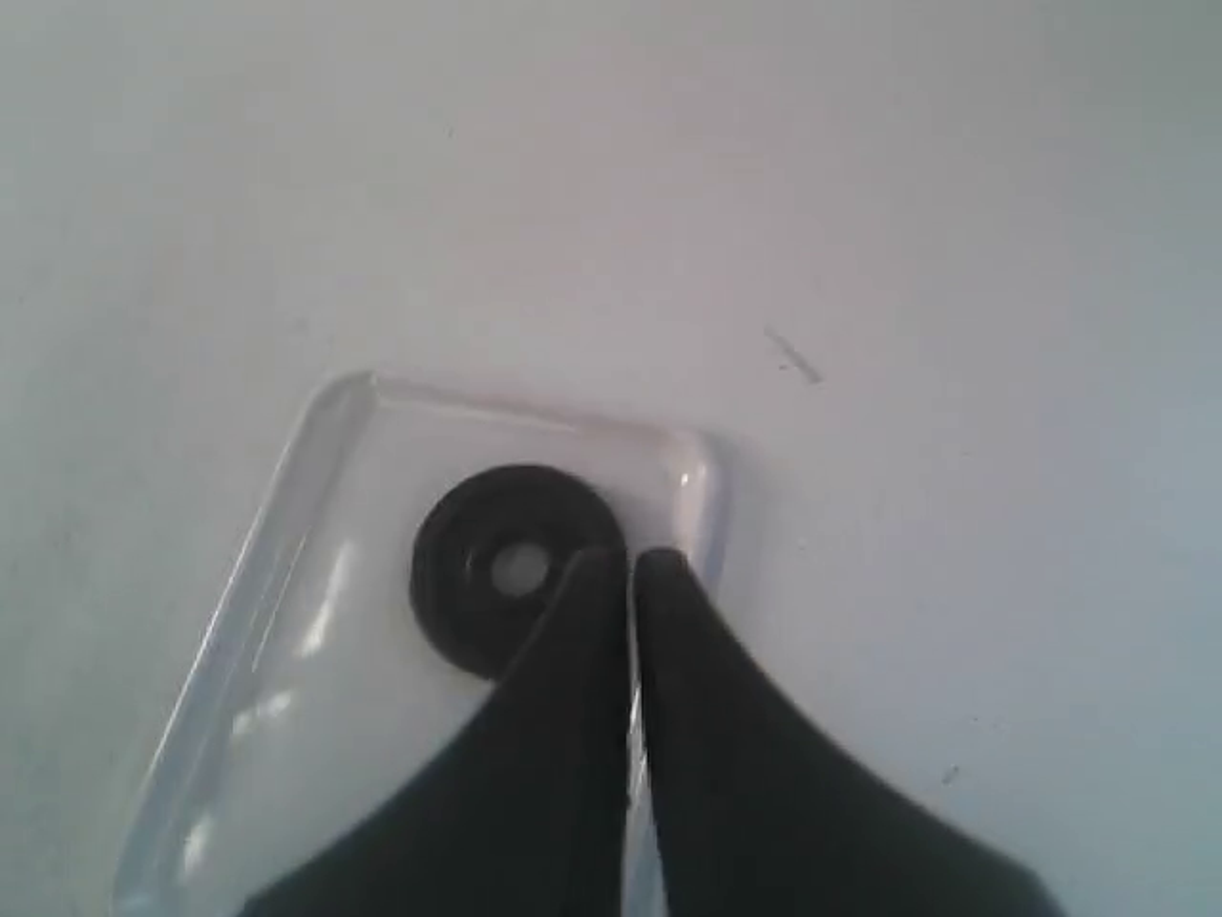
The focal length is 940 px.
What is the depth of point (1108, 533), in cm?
39.1
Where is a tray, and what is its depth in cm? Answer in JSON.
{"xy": [287, 725], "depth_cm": 38.4}
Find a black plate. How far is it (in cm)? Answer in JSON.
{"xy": [514, 568], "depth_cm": 39.8}
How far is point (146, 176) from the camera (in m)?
0.543
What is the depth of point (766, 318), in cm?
45.7
